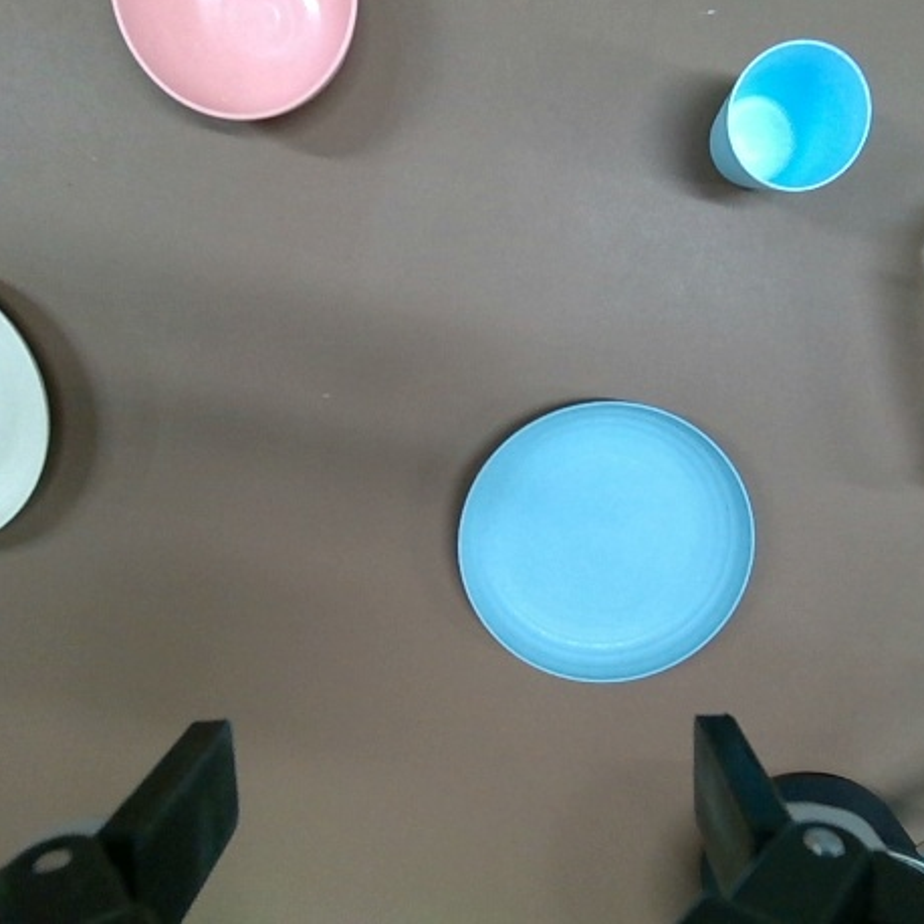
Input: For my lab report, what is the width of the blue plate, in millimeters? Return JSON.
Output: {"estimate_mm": 201}
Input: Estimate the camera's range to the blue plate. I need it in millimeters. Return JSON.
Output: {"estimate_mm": 537}
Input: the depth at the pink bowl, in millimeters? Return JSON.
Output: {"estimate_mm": 466}
